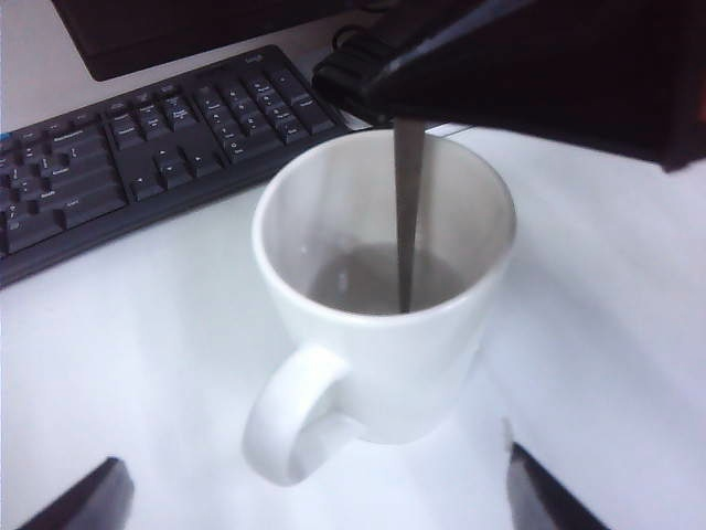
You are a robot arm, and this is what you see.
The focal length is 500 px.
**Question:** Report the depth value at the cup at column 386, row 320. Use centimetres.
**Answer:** 13.7 centimetres

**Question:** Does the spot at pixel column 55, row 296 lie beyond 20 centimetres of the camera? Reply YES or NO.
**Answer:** YES

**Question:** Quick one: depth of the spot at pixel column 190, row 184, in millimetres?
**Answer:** 321 millimetres

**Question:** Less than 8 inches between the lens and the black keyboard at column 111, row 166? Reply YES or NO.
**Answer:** NO

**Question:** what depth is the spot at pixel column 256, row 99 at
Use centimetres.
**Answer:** 37.0 centimetres

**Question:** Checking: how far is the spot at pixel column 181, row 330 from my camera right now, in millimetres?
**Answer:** 283 millimetres

